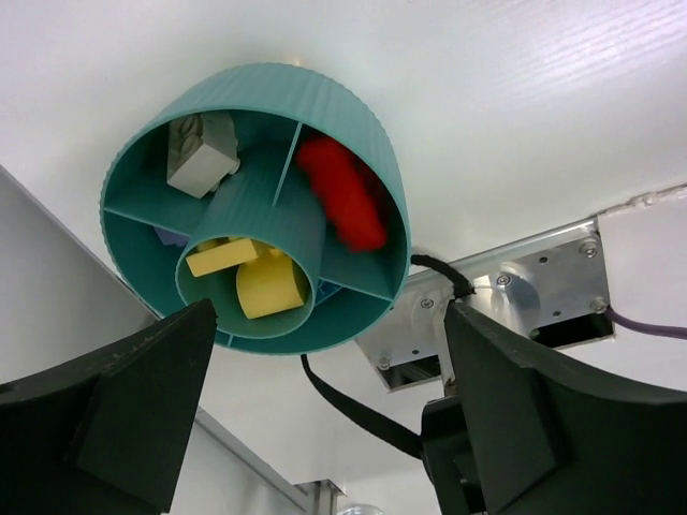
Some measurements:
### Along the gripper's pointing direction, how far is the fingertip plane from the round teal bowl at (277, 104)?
About 2.7 inches.

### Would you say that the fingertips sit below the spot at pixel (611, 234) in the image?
Yes.

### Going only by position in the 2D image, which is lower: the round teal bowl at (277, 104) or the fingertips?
The fingertips.

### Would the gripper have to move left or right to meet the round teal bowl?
Left.

